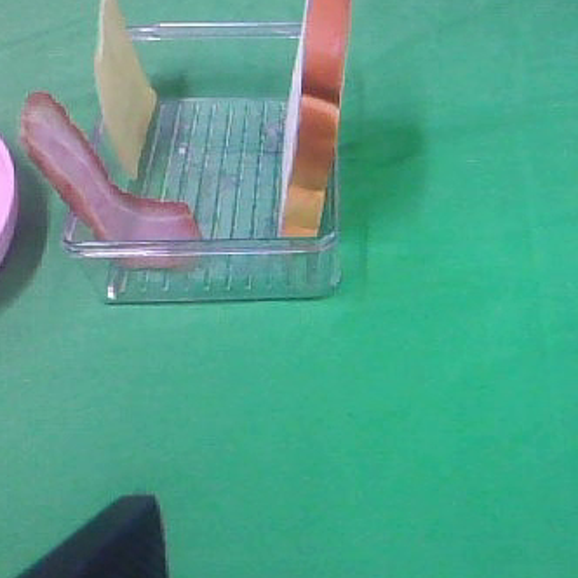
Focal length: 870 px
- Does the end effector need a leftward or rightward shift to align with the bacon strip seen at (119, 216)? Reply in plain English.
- Left for the bacon strip seen at (119, 216).
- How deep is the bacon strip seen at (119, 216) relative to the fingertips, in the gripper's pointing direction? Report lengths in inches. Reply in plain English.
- About 14.2 inches along the axis.
